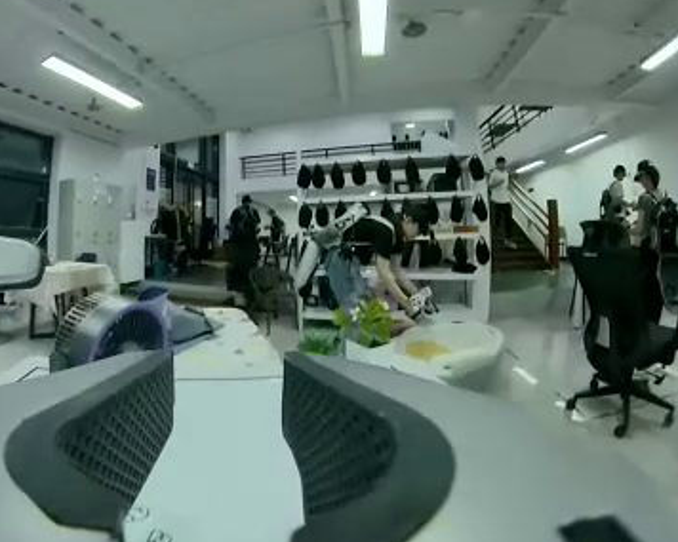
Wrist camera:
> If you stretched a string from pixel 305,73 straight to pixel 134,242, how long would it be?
11.4 ft
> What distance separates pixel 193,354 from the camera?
2.8 ft
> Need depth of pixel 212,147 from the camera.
15.1 ft
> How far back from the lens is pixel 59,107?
6.9 ft
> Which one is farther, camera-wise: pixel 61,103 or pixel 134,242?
pixel 134,242
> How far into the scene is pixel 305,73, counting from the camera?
8.9 ft
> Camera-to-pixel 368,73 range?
9.4 ft
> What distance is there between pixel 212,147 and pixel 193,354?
16.0 ft
